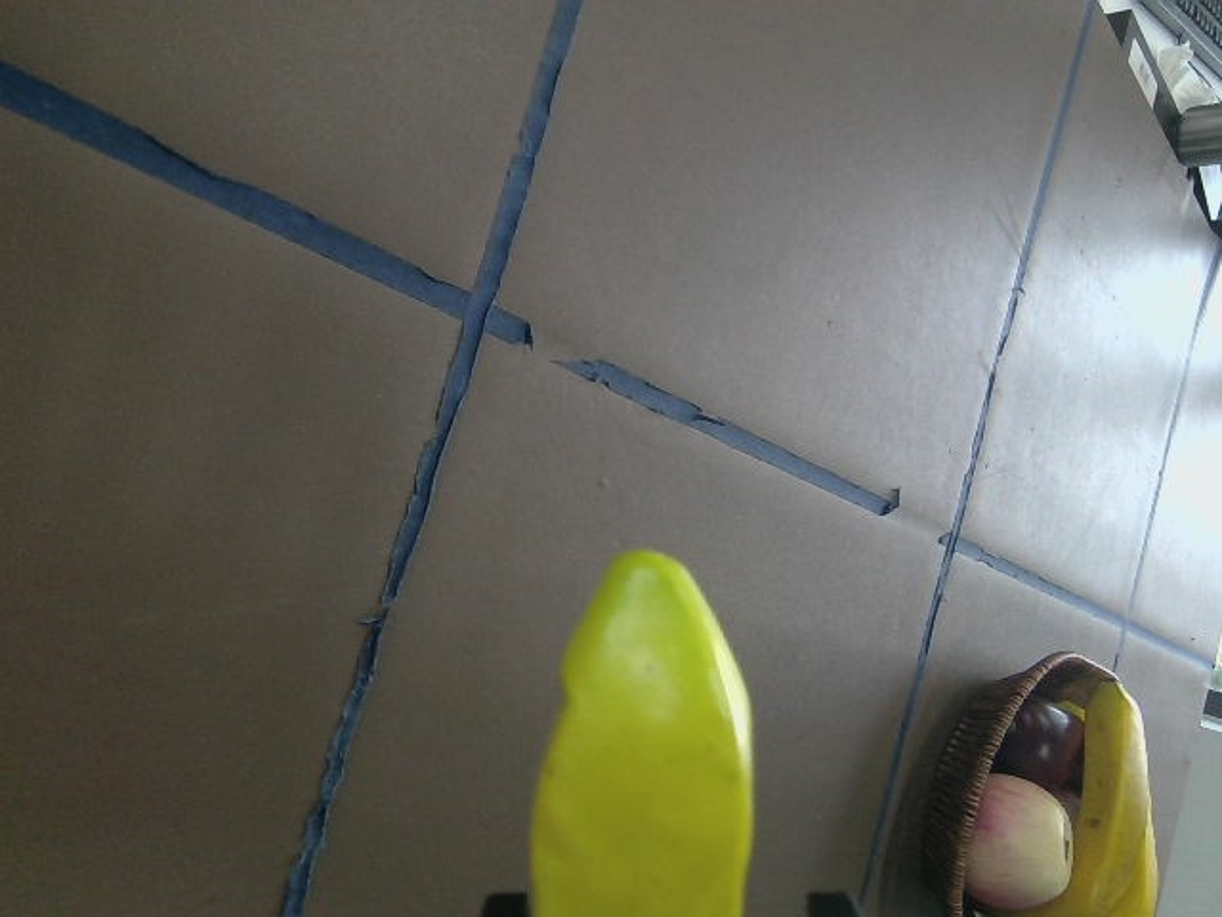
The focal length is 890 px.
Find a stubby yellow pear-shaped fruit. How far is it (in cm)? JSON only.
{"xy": [642, 803], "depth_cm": 12.8}
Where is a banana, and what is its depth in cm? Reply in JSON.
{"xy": [1114, 883], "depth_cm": 57.7}
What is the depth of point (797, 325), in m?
0.434
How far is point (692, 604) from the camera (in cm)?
15.1
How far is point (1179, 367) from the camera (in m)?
0.862
